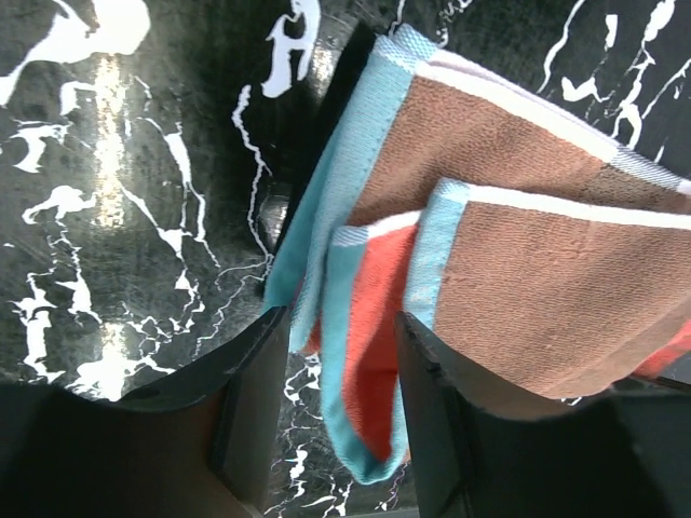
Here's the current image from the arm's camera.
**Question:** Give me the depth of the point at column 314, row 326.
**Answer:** About 158mm from the camera.

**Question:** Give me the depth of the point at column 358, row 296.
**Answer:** About 152mm from the camera.

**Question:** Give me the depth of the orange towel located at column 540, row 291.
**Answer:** About 183mm from the camera.

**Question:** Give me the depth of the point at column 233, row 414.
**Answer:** About 78mm from the camera.

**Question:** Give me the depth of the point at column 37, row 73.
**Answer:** About 113mm from the camera.

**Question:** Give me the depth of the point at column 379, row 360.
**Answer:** About 164mm from the camera.

